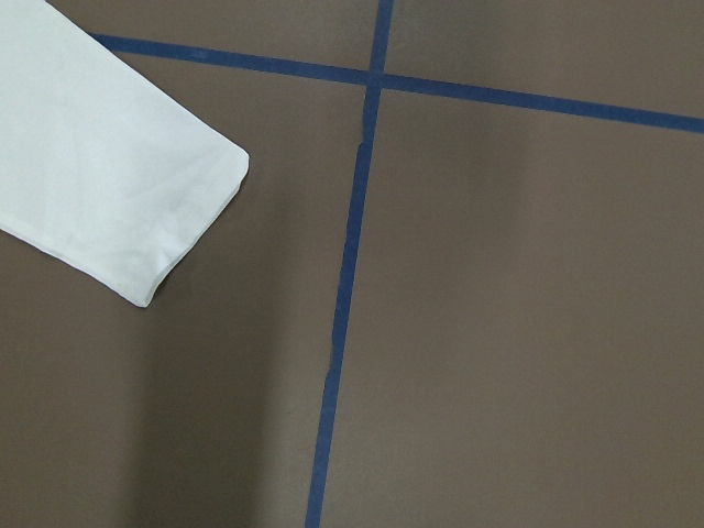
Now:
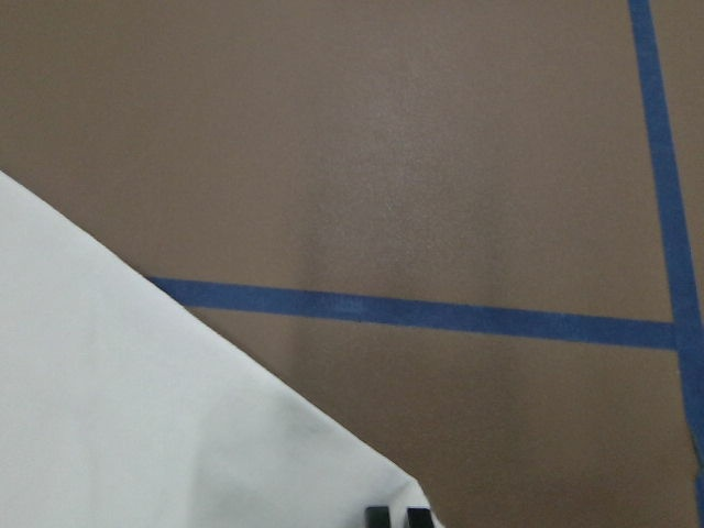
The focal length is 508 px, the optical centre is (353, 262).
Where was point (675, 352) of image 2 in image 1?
[365, 86]
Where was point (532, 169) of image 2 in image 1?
out of view
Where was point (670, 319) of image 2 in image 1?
[367, 68]
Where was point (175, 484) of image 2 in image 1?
[112, 138]
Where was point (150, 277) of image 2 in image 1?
[90, 33]
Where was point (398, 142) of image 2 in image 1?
out of view
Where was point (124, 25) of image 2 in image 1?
out of view
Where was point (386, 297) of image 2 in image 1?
[219, 50]
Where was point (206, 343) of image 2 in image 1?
[122, 71]
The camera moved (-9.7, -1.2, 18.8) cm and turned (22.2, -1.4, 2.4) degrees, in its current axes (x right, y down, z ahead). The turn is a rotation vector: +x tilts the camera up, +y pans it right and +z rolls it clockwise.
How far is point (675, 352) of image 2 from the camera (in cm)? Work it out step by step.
Match in image 1: (365, 86)
Lens distortion: small
With the camera's turn undone = (365, 86) rotated by (-22.2, 1.4, -2.4) degrees = (374, 289)
Disparity in x = 374 - 675 = -301 px
Pixels from centre = 374 - 353 = 21 px
Depth = (focal length * move right - pixels from centre * move ahead) / disparity = (508 * (-9.7) - 21 * 18.8) / (-301) = (-4927.6 - 394.8) / (-301) = -5322.4 / (-301) = 17.7 cm
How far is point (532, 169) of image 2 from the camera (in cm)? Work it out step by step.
Match in image 1: out of view, so can't triangulate
Depth: about 20.5 cm
